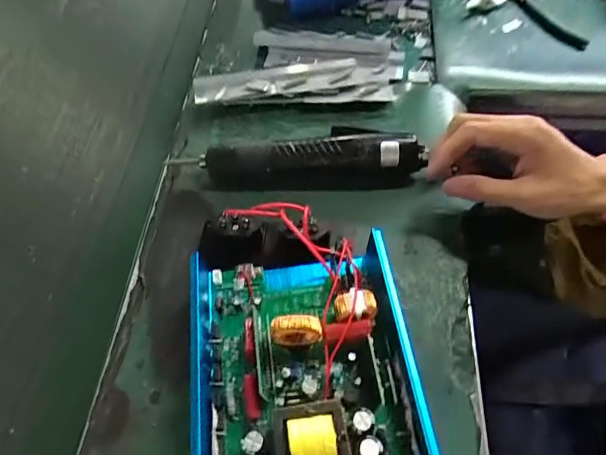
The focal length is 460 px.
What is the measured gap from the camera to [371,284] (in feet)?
1.170

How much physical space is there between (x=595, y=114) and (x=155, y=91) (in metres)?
0.472

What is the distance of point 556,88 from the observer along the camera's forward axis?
1.598 feet

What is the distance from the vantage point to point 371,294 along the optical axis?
0.332m

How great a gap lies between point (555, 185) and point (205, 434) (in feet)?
0.972

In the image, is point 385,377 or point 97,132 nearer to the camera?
point 385,377

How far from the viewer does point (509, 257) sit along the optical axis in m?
1.270

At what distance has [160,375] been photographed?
34.7 cm

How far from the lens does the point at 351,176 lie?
16.73 inches

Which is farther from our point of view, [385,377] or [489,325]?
[489,325]

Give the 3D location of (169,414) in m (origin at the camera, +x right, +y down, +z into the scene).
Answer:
(-0.097, 0.135, 0.333)

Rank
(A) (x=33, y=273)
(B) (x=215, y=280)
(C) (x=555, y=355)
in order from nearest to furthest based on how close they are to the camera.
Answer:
1. (B) (x=215, y=280)
2. (A) (x=33, y=273)
3. (C) (x=555, y=355)

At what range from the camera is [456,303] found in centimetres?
37.5

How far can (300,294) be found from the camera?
0.361 metres

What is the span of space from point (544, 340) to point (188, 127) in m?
0.975

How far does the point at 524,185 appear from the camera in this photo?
1.139 feet

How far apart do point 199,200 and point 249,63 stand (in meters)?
0.222

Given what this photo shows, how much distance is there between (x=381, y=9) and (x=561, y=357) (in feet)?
1.457

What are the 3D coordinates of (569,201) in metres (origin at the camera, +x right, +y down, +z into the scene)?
(0.197, -0.019, 0.346)

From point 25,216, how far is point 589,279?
104.2 centimetres

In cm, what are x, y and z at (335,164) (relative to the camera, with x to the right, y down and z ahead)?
(2.9, -5.6, 41.3)

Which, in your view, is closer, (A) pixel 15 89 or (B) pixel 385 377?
(B) pixel 385 377

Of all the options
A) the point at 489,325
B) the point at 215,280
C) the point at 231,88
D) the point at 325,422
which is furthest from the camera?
the point at 489,325
